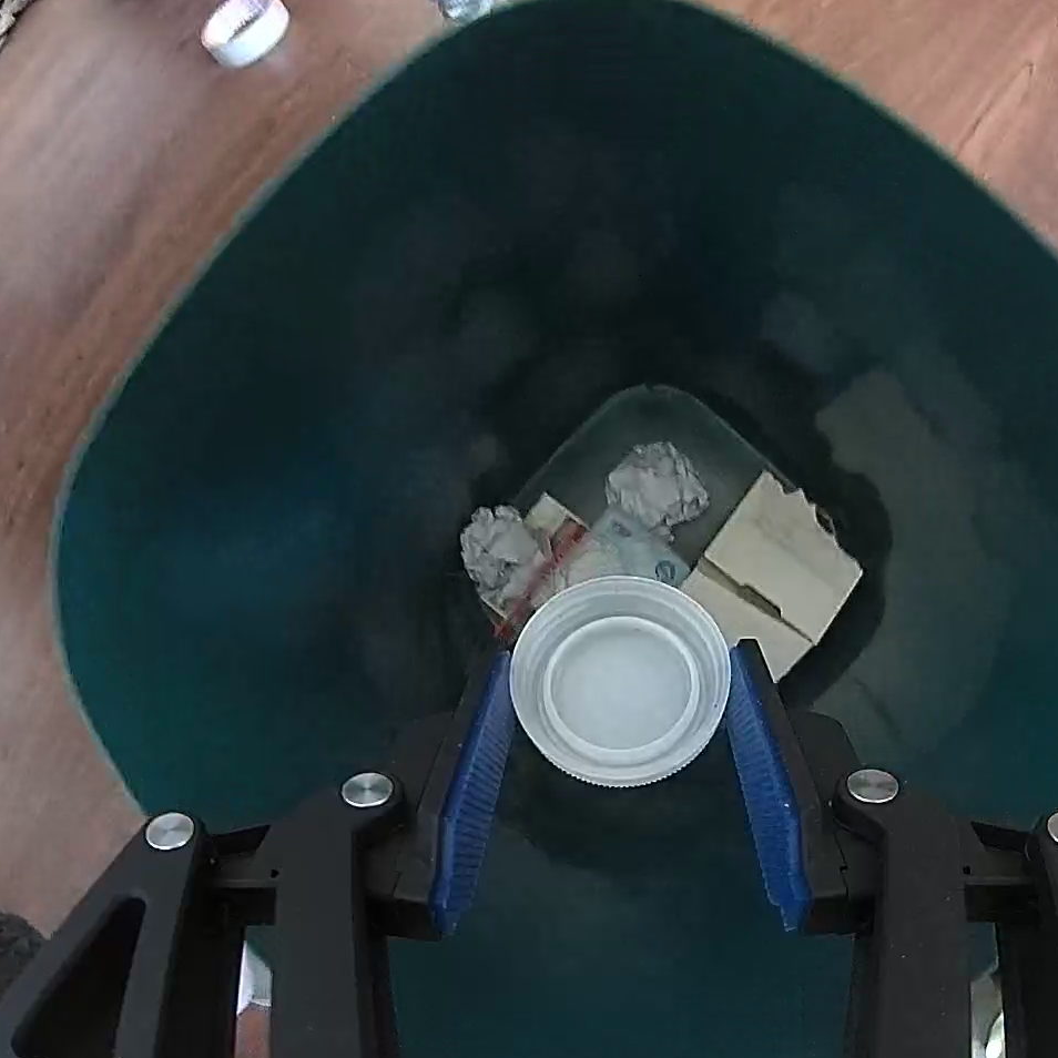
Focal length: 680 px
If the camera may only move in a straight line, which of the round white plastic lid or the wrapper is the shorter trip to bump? the round white plastic lid
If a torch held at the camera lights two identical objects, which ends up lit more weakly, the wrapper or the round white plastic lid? the wrapper
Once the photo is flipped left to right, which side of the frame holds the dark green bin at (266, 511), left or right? right
